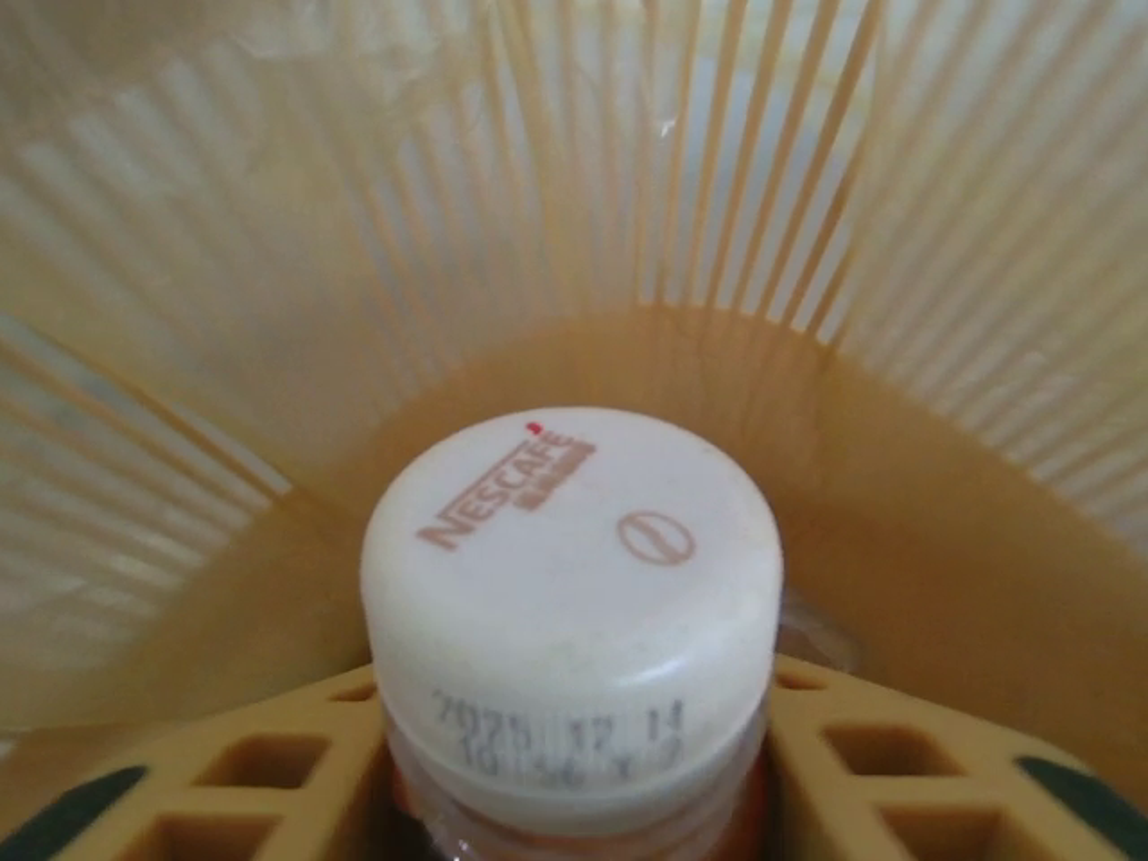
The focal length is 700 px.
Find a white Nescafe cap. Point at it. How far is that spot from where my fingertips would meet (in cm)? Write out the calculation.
Where the fingertips would meet: at (572, 681), depth ≈ 9.4 cm
White Nescafe cap: at (571, 582), depth ≈ 5.7 cm
Ahead = object depth - fingertip depth = 5.7 - 9.4 = -3.7 cm
Right of the fingertips ≈ 0.0 cm
Down from the fingertips ≈ -2.2 cm
Distance = √(ahead² + right² + down²) = √((-3.7)² + 0.0² + (-2.2)²) = 4.3 cm
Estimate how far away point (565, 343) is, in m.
0.159
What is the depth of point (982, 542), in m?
0.156
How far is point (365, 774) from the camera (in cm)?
6.7
